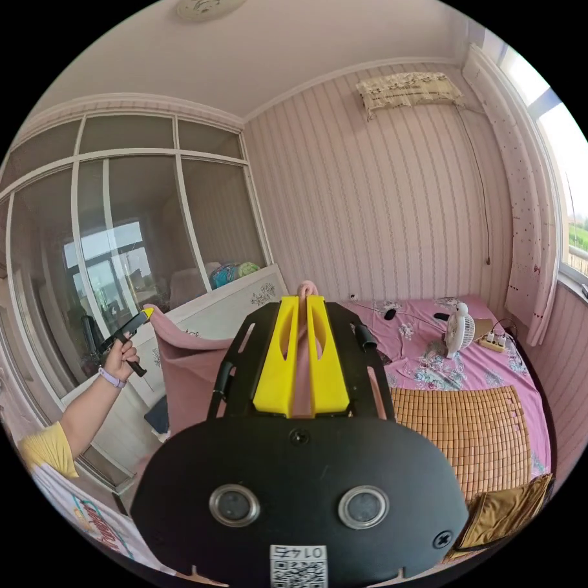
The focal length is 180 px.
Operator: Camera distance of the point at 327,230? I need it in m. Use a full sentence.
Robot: The estimated depth of the point at 327,230 from the camera is 2.15 metres.
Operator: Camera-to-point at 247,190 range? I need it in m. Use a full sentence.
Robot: Looking through the camera, the point at 247,190 is about 2.36 metres away.
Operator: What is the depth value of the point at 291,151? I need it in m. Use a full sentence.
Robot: The distance from the camera to the point at 291,151 is 1.93 metres.
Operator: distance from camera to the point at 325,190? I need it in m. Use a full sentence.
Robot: The camera is separated from the point at 325,190 by 1.96 metres.
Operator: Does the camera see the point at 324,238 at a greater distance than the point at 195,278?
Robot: yes
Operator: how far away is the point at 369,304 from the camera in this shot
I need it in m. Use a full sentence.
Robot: In this image, the depth of the point at 369,304 is roughly 2.09 metres.
